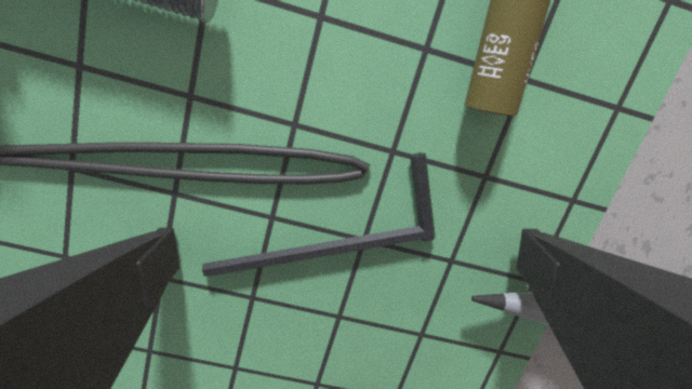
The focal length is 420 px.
Is it the battery located at x=506, y=55 or the hex key located at x=347, y=243 that's farther from the camera?
The hex key.
From the viewpoint of this shot, is the spot at pixel x=210, y=57 under 5 centimetres away?
no
How much is the distance from the battery located at x=506, y=55 to the hex key located at x=347, y=243?
roughly 6.9 centimetres
The spot at pixel x=517, y=236 and the spot at pixel x=178, y=63: which is further from the camera?
The spot at pixel x=517, y=236 is the more distant one.
